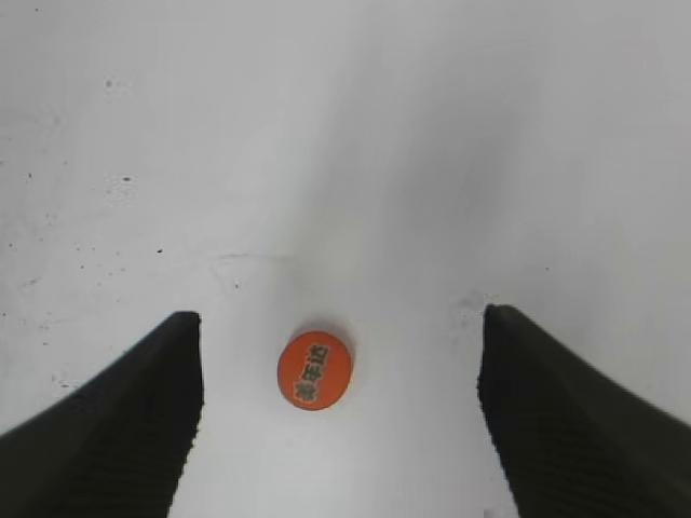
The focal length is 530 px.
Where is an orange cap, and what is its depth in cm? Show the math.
Location: (315, 364)
Edges: (314, 331), (314, 409)
Size in pixels = 409 − 331 = 78 px
True size ≈ 2.9 cm
Distance from the camera = focal length × true size / size in pixels = 530 × 2.9 / 78 = 19.7 cm
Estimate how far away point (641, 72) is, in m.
0.219
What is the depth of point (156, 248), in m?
0.223
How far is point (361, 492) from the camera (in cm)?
20.9
